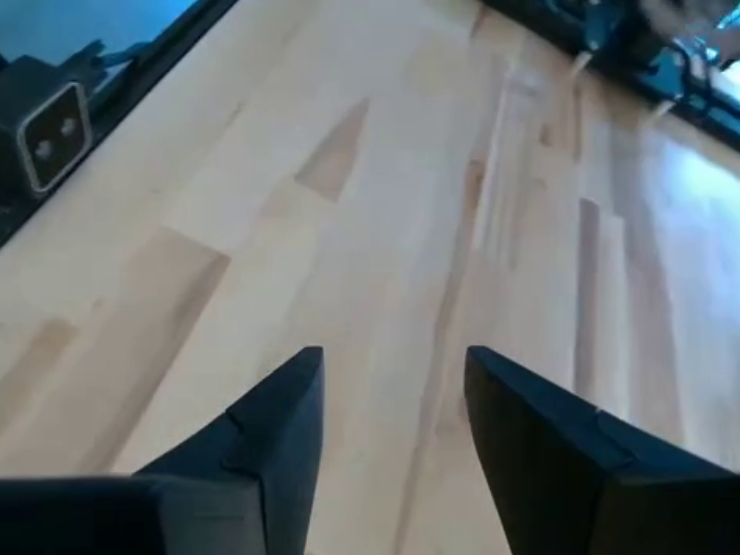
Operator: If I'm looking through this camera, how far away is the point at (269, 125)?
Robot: The point at (269, 125) sits about 33.4 centimeters away.
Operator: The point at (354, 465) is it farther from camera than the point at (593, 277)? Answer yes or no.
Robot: no
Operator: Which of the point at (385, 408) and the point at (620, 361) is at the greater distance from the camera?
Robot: That would be the point at (620, 361).
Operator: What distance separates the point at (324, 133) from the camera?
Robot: I'd say 35.0 centimeters.
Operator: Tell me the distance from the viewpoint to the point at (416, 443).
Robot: The depth is 26.1 centimeters.
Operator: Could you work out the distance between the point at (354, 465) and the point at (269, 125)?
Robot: I'd say 21.9 centimeters.
